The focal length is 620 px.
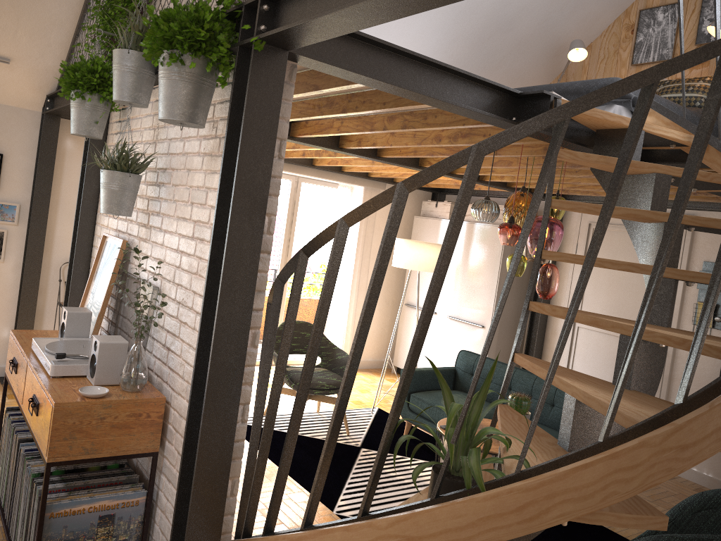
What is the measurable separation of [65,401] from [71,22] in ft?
11.7

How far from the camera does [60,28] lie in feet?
15.9

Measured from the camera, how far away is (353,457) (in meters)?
4.83

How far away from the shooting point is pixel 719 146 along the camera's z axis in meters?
3.09

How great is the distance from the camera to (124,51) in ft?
9.28

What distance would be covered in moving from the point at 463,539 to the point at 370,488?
319 mm

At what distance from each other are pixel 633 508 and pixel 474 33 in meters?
5.15

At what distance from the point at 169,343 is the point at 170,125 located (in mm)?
1043

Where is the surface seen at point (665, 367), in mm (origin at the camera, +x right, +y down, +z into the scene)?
(2775, 1121, 5673)

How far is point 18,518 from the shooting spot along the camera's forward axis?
108 inches

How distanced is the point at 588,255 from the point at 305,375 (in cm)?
100

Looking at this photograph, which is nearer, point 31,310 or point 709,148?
point 709,148

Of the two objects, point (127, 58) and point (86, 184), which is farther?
point (86, 184)

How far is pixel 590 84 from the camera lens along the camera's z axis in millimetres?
4188

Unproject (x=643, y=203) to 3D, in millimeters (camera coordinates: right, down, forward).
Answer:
(1300, -187, 2870)

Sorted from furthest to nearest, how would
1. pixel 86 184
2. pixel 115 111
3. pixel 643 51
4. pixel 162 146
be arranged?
pixel 643 51
pixel 86 184
pixel 115 111
pixel 162 146

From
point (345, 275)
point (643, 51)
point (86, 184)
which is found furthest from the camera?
point (345, 275)

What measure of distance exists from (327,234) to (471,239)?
5.08m

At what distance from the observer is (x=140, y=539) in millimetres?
2628

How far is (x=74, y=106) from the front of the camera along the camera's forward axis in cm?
353

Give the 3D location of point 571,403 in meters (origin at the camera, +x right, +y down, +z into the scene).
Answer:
(0.74, 0.56, 2.19)

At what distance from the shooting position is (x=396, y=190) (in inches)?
74.9

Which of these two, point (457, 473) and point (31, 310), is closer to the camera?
point (457, 473)
